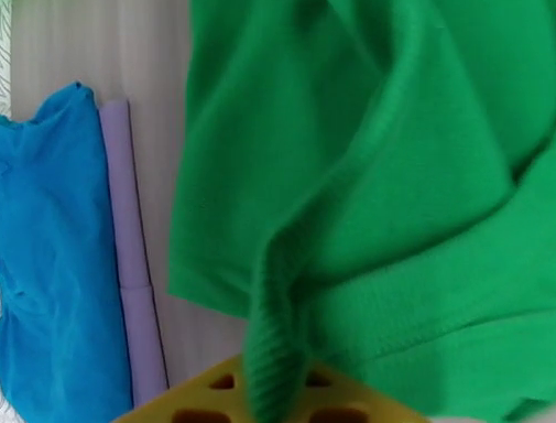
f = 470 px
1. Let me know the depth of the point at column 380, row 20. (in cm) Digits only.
16.2
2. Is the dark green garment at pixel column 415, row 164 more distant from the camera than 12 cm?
yes
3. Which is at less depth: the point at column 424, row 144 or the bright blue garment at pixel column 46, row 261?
point at column 424, row 144
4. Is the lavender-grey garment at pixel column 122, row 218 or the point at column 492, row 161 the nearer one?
point at column 492, row 161
